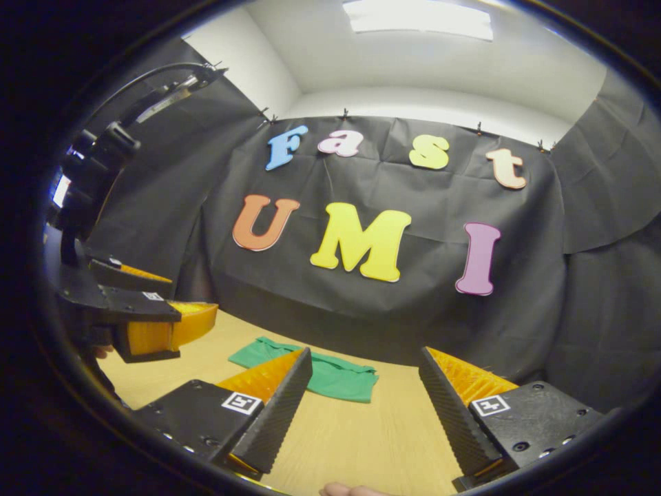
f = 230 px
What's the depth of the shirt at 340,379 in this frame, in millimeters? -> Roughly 518mm
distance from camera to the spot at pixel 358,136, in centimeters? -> Roughly 105.1cm
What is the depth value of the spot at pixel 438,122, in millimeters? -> Roughly 942mm
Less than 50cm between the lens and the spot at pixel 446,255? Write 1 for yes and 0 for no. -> 0
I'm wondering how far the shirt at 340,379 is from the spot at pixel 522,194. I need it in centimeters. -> Roughly 109.9cm
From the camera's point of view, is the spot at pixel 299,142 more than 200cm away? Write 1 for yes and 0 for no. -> 0
